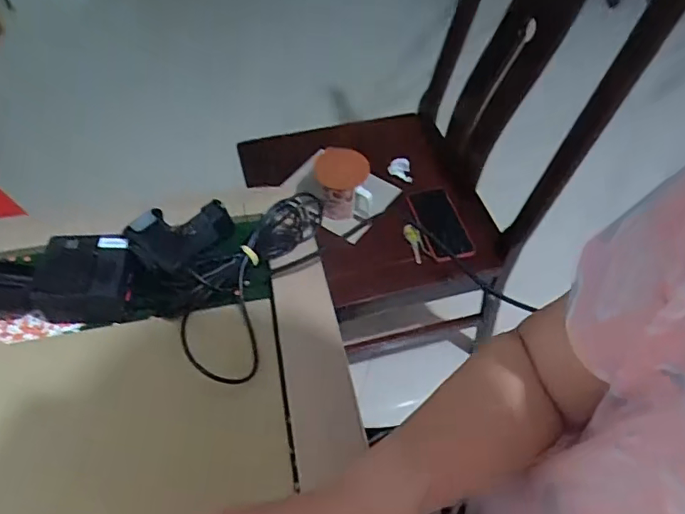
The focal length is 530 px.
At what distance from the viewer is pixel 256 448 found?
1.386ft

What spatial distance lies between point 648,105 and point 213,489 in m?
0.72

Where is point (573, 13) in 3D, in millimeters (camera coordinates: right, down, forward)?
(342, -361, 785)

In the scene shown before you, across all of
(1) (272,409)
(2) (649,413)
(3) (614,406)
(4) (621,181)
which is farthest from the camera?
(4) (621,181)

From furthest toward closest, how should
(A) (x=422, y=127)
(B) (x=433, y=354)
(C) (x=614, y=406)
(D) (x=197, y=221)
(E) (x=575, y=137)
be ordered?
(B) (x=433, y=354) → (A) (x=422, y=127) → (E) (x=575, y=137) → (D) (x=197, y=221) → (C) (x=614, y=406)

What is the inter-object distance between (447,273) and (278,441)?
0.56 meters

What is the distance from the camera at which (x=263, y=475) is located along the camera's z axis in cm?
42.4

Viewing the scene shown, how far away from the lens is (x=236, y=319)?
483 mm

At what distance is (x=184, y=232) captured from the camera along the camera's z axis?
51.6cm

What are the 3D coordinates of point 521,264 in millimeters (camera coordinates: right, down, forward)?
(315, 13, 933)

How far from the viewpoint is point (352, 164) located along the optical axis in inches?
38.85

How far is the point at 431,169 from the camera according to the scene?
1.03 meters

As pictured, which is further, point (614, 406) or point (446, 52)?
point (446, 52)

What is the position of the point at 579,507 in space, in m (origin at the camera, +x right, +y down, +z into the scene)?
(0.136, 0.143, 0.303)

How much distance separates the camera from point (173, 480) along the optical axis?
0.43m

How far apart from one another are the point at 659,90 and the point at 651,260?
0.56 meters

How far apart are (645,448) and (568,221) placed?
0.67 meters

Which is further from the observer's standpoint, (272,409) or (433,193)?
(433,193)

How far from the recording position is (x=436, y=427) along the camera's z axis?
32.1cm

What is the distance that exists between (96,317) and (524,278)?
728mm

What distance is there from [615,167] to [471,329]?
0.51 meters

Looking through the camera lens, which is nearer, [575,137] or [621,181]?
[575,137]

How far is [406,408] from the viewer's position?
150.0 centimetres
